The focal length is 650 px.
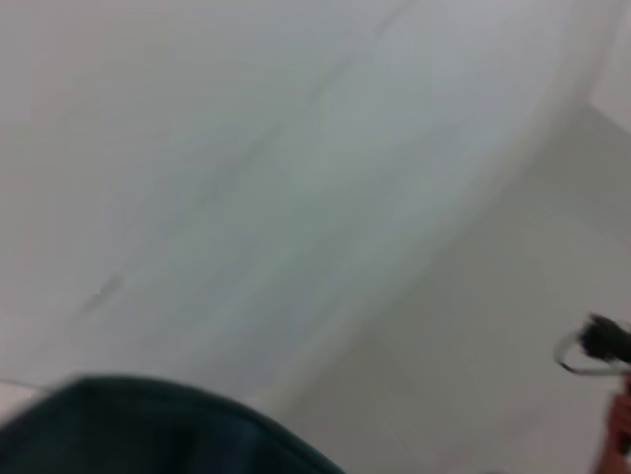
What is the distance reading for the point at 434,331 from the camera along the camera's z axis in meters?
1.562

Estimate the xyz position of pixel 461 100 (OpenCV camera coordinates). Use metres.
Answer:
(0.211, -0.197, 0.961)

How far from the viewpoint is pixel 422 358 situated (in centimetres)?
155.2

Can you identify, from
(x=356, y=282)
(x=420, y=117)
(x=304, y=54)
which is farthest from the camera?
(x=356, y=282)

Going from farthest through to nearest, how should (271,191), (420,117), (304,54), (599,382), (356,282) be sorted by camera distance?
(599,382) > (356,282) > (420,117) > (271,191) > (304,54)

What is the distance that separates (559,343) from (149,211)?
1.204 meters

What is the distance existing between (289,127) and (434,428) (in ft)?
3.472

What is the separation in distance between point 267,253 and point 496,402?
89.9cm

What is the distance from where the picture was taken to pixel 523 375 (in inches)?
59.75

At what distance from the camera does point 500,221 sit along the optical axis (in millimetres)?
1607

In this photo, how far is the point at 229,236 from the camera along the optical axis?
0.732 meters

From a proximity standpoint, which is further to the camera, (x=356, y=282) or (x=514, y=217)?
(x=514, y=217)

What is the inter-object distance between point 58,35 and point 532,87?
3.100 feet

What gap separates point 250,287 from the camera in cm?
87.5

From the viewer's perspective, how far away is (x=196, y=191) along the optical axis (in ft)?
2.038

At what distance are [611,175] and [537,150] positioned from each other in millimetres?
204

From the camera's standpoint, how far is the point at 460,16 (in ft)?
2.544

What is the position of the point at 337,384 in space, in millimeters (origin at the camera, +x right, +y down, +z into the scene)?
(53, 351, 1562)

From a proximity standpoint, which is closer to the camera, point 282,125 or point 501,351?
point 282,125

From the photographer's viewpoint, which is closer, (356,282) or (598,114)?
(356,282)

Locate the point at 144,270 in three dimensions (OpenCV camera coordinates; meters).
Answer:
(-0.172, 0.034, 0.659)

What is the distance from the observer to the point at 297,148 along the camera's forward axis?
0.704 metres

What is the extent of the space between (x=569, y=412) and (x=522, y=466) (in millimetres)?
161
